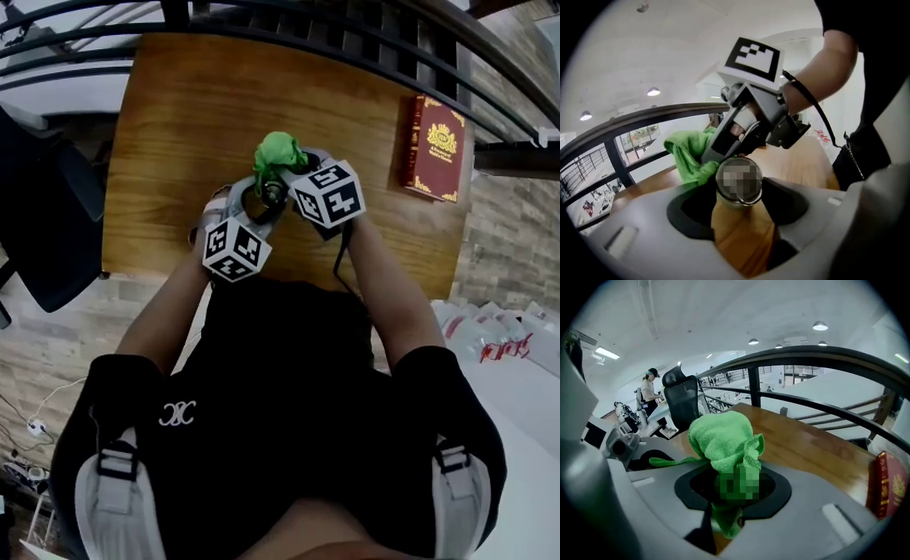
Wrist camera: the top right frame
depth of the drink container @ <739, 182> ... 64 millimetres.
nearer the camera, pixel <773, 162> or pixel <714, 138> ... Pixel <714, 138>.
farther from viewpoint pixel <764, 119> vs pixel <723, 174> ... Pixel <764, 119>.
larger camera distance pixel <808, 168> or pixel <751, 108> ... Pixel <808, 168>.
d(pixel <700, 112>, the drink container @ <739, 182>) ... 536 millimetres.
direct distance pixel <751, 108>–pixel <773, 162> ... 255 millimetres.
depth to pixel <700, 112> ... 498 millimetres.
